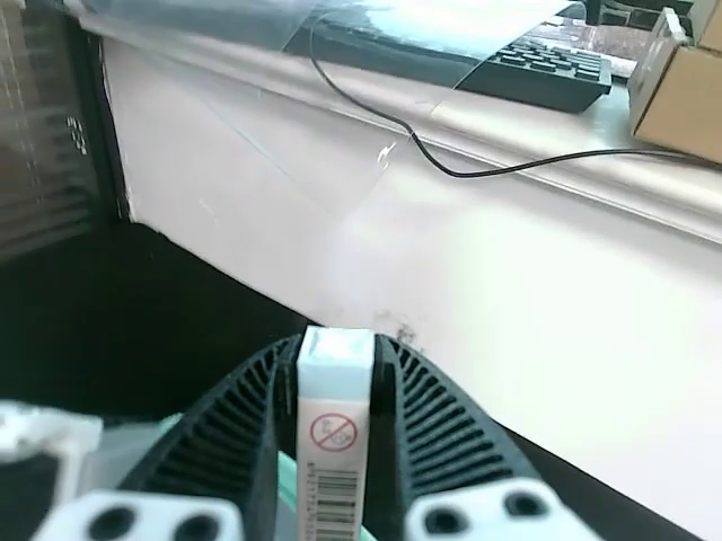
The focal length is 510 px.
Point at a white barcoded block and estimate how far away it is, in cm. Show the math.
Location: (334, 452)
Edges: (297, 433), (368, 437)
Apparent size = √((368 − 297)² + (437 − 433)²) = 71 px
True size ≈ 1.7 cm
Distance from the camera = focal length × true size ÷ apparent size = 510 × 1.7 ÷ 71 = 12.2 cm
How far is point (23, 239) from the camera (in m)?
0.636
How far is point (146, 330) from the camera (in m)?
0.537
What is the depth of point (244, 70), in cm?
41.8
